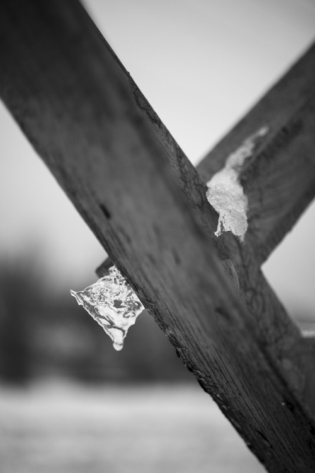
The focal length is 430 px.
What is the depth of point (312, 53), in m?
0.44
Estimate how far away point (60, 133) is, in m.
0.21
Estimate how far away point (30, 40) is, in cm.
21.1
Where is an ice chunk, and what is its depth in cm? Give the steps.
Pixel: (232, 188)
Opposite edges: (218, 235), (260, 128)
Size in pixels = sqrt((260 - 218)^2 + (235 - 128)^2) = 115 px
Real size: about 9.5 cm
Distance = focal length * real size / size in pixels = 430 * 9.5 / 115 = 35.5 cm
